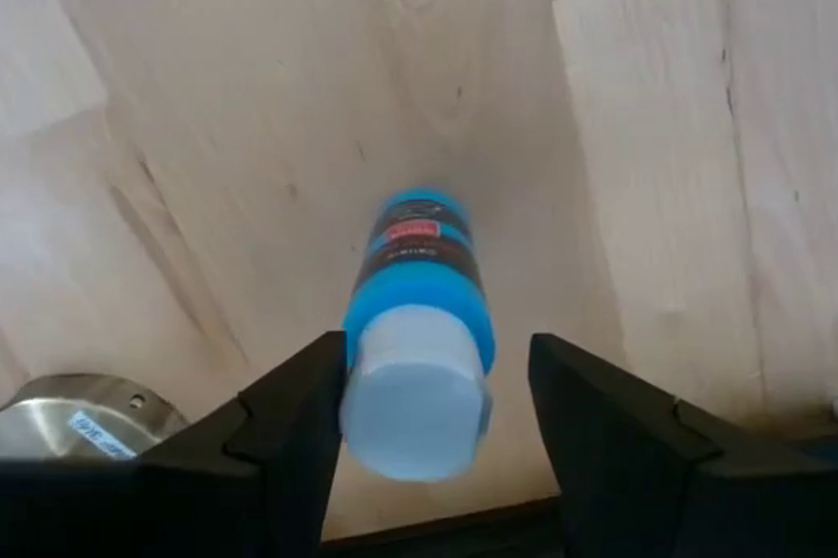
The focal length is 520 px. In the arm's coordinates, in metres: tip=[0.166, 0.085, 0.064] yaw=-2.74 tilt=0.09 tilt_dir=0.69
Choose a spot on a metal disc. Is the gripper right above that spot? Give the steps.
Metal disc: pixel (69, 422)
Spot straight below the gripper: (445, 354)
Error right in the image: about -0.147 m
Error up in the image: about -0.079 m
Image right, in the arm's axes = (cos(yaw), sin(yaw)) = (cos(-2.74), sin(-2.74)) = (-0.920, -0.391)
Image up, in the arm's axes = (-sin(yaw), cos(yaw)) = (0.391, -0.920)
Move = error right * image right + error up * image up = -0.147 * (-0.920, -0.391) + (-0.079) * (0.391, -0.920) = (0.104, 0.130) m
Target = tip + move = (0.166, 0.085) + (0.104, 0.130) = (0.270, 0.215) m
Distance to move = sqrt(0.104^2 + 0.130^2) = 0.166 m
Lined up (within 0.02 m)? 0.166 >= 0.02, so no
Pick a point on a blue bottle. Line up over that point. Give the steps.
Blue bottle: pixel (418, 294)
Spot straight below the gripper: (445, 354)
Error right in the image: about -0.007 m
Error up in the image: about 0.013 m
Image right, in the arm's axes = (cos(yaw), sin(yaw)) = (cos(-2.74), sin(-2.74)) = (-0.920, -0.391)
Image up, in the arm's axes = (-sin(yaw), cos(yaw)) = (0.391, -0.920)
Move = error right * image right + error up * image up = -0.007 * (-0.920, -0.391) + 0.013 * (0.391, -0.920) = (0.012, -0.009) m
Target = tip + move = (0.166, 0.085) + (0.012, -0.009) = (0.178, 0.076) m
Distance to move = sqrt(0.012^2 + (-0.009)^2) = 0.015 m
Lined up before moving (within 0.02 m)? 0.015 < 0.02, so yes
